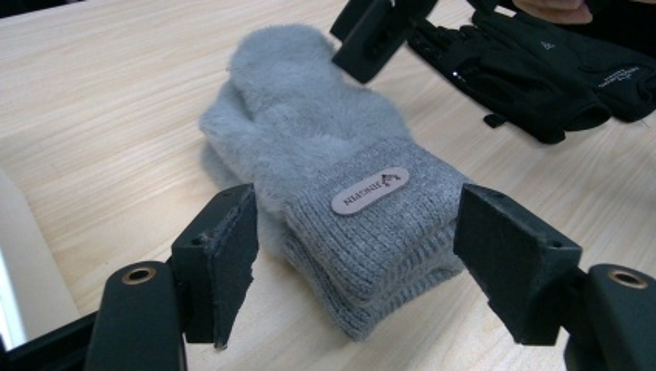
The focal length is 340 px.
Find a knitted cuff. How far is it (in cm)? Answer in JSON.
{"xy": [372, 211], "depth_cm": 15.0}
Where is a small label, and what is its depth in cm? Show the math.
Position in the image: (369, 189)
Edges: (333, 210), (408, 170)
Size in pixels = sqrt((408 - 333)^2 + (210 - 170)^2) = 85 px
Real size: about 4.2 cm
Depth = focal length * real size / size in pixels = 340 * 4.2 / 85 = 16.8 cm
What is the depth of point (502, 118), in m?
0.288
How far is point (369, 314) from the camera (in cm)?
15.6
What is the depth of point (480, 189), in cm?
9.5
